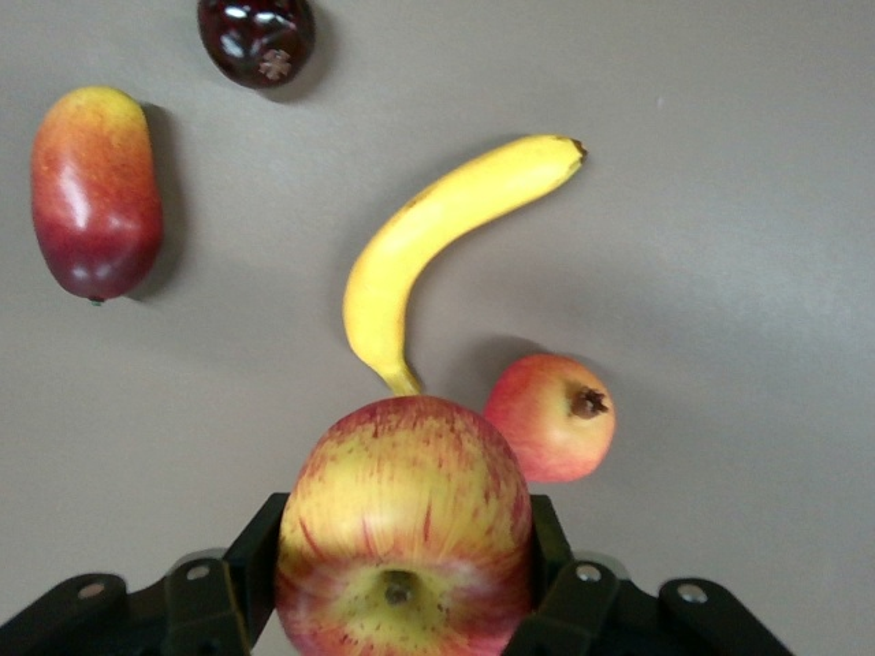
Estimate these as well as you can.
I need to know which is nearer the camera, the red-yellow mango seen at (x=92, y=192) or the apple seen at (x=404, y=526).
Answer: the apple
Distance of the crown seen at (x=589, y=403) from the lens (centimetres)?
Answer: 28.4cm
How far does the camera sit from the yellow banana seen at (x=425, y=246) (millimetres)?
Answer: 305mm
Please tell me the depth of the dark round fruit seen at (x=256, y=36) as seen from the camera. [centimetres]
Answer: 27.2cm
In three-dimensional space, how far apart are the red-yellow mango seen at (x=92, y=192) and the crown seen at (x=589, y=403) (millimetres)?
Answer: 294mm
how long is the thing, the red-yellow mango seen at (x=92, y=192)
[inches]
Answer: 4.6in
